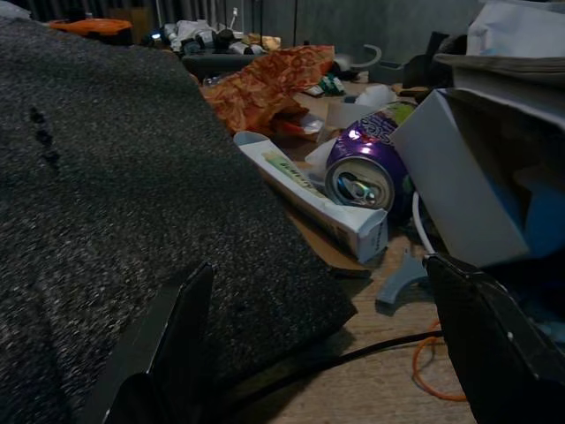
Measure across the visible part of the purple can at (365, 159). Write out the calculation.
Actual span ≈ 4.9 cm
Endpoints: (329, 158), (401, 160)
Apparent span = √((401 − 329)² + (160 − 158)²) = 72 px
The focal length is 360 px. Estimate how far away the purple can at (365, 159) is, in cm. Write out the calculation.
Depth = focal length × actual span / apparent span = 360 × 4.9 / 72 = 24.5 cm
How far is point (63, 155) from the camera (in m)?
0.163
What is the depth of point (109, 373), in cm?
6.5
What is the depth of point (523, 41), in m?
0.224
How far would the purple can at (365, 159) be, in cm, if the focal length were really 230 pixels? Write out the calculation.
Depth = focal length × actual span / apparent span = 230 × 4.9 / 72 = 15.7 cm
